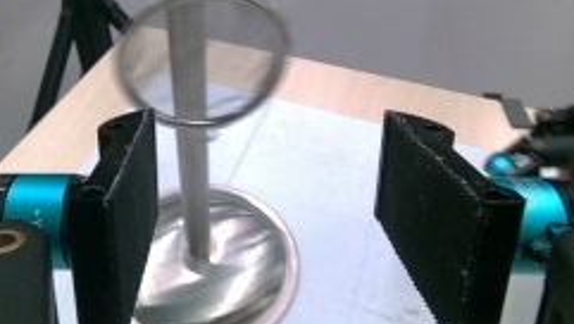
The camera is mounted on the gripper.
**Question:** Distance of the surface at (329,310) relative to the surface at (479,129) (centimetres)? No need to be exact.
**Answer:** From the surface at (479,129) to the surface at (329,310) it is 27 centimetres.

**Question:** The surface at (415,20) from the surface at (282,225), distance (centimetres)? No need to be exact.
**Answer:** The distance of the surface at (415,20) from the surface at (282,225) is about 158 centimetres.

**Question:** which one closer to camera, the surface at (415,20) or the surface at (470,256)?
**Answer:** Between the surface at (415,20) and the surface at (470,256), the lens is nearest to the surface at (470,256).

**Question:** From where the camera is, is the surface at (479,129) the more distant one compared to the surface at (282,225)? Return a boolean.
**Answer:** True

